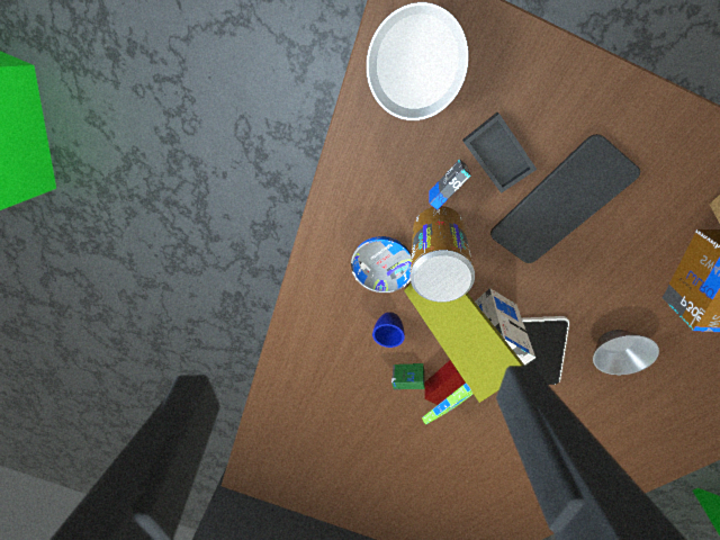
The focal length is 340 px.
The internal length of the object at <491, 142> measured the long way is 68 mm.
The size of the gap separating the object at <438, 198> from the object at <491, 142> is 12 mm.
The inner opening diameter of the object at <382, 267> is 83 mm.
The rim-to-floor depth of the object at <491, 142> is 8 mm.
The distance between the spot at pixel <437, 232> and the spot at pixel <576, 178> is 173 mm.
